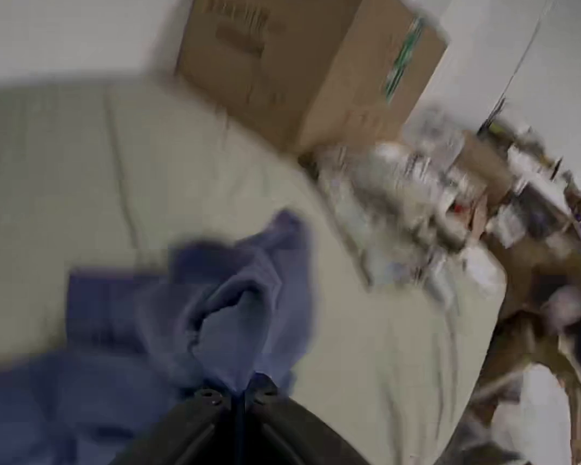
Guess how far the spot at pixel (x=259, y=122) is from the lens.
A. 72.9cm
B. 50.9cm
A
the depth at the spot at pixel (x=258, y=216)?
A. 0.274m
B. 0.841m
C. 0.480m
C
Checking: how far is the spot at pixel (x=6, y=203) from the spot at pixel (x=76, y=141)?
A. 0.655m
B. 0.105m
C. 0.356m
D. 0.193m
D
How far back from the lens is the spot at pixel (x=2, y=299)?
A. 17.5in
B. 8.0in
B
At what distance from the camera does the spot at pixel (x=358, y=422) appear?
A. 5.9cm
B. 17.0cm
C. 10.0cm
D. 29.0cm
D
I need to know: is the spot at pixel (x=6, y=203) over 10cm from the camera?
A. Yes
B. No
A
